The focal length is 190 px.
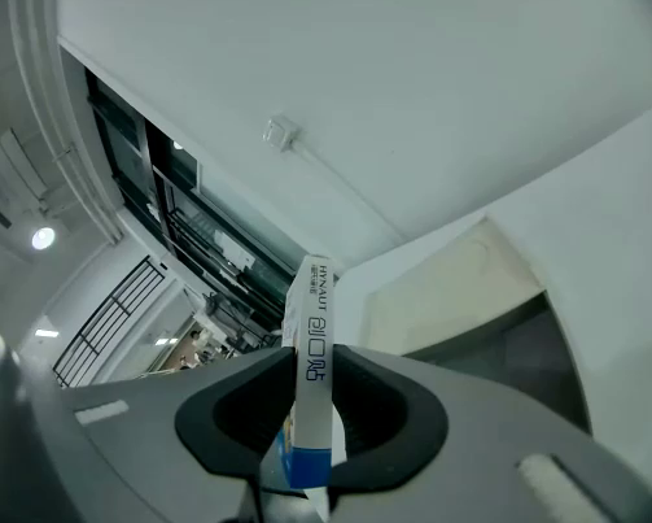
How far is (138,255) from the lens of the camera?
326.8 cm

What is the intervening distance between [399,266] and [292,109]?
51.9 centimetres

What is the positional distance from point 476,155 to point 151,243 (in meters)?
4.69

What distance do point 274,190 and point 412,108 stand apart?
0.53 metres

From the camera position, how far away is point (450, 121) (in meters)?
0.33

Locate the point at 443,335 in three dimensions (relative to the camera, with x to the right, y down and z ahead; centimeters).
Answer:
(12.7, 8.0, 18.8)

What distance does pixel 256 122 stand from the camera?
0.51 meters

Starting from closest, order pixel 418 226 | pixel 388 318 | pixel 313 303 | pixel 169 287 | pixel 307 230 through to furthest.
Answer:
pixel 313 303 < pixel 388 318 < pixel 418 226 < pixel 307 230 < pixel 169 287

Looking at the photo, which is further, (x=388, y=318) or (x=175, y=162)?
(x=175, y=162)

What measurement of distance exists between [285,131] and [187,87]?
0.49 meters

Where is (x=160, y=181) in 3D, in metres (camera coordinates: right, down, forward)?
(-1.791, -0.859, 1.601)

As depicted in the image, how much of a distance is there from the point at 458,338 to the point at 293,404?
0.18 metres

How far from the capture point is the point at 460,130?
329 mm

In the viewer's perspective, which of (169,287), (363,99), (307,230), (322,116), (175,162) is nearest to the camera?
(363,99)

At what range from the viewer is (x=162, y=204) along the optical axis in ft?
6.24

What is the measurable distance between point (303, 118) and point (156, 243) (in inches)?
167.69

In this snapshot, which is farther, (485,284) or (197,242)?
(197,242)

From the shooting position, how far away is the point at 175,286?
3.56 m

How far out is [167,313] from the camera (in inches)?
140.34

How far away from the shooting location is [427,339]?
20.4 cm

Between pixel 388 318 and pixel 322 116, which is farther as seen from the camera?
pixel 322 116

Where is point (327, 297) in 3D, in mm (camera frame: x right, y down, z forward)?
(1, 20, 109)

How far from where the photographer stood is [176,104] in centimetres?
53.5
